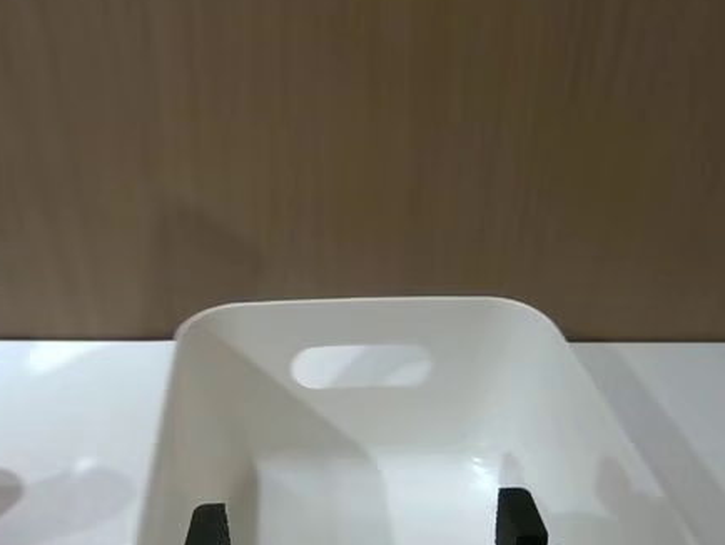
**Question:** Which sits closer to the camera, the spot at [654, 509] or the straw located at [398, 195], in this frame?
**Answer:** No straw in view

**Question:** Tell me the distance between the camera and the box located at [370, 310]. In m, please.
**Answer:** 0.359 metres

